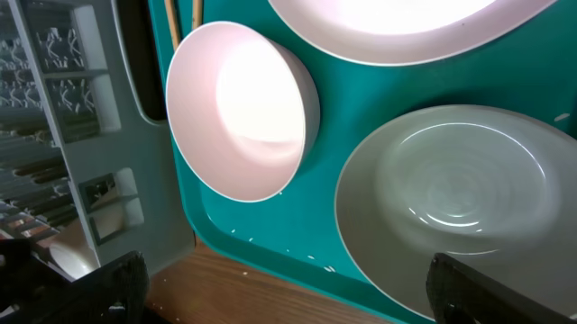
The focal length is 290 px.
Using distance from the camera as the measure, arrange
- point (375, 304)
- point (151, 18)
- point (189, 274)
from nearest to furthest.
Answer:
point (375, 304), point (151, 18), point (189, 274)

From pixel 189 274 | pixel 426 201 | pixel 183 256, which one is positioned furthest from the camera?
pixel 189 274

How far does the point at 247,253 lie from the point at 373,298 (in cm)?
12.3

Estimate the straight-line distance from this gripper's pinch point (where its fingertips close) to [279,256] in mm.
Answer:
187

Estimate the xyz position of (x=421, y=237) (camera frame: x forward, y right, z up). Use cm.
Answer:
(19.4, 9.0, -5.1)

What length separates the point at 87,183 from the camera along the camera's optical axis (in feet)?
0.804

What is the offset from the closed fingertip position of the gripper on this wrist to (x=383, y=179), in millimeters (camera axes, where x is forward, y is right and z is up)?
(96, 64, 23)

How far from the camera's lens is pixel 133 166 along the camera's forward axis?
275 millimetres

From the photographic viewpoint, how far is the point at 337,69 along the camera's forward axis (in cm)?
19.4

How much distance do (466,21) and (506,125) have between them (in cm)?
5.6

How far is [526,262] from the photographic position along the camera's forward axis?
159mm

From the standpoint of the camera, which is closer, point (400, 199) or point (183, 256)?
point (400, 199)

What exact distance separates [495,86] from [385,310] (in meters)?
0.170

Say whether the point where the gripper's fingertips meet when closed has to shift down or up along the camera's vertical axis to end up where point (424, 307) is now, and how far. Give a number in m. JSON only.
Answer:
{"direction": "down", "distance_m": 0.049}

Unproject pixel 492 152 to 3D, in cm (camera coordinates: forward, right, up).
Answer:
(16.0, 11.4, 0.5)

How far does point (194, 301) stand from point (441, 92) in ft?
1.284

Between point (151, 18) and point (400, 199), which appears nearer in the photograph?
point (400, 199)

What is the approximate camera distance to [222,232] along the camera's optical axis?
309 millimetres

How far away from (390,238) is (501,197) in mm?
68

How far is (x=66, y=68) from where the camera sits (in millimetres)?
223

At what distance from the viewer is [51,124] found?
8.66 inches

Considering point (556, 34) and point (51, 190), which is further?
point (51, 190)

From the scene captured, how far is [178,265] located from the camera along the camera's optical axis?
1.278 ft

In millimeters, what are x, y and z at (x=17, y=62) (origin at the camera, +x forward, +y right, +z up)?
(399, -369, 135)

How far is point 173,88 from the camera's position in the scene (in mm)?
216

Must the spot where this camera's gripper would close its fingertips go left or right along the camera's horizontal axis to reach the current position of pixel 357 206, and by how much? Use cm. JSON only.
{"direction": "right", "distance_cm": 4.5}

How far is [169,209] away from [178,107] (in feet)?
0.444
